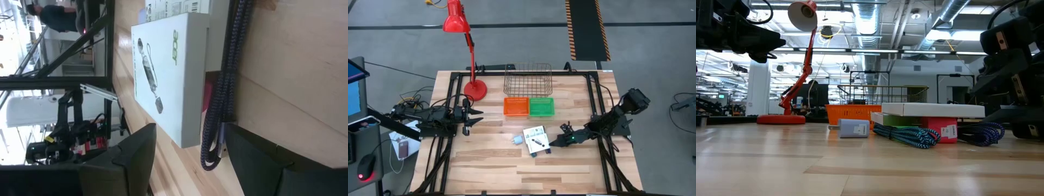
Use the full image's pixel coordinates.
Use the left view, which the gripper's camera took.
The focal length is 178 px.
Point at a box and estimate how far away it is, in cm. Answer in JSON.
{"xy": [174, 76], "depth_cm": 11.4}
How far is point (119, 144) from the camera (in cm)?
7.5
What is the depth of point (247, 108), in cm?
12.7
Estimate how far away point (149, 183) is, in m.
0.332
